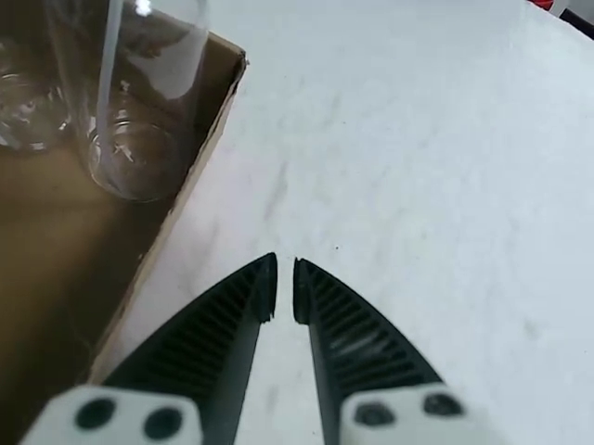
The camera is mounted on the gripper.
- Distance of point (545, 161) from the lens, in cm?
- About 29.4 centimetres.
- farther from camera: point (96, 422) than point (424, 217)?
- No.
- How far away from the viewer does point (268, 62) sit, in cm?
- Close to 24.5 centimetres.
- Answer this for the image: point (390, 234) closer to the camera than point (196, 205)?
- No.
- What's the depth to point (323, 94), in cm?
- It's about 24.9 centimetres away.
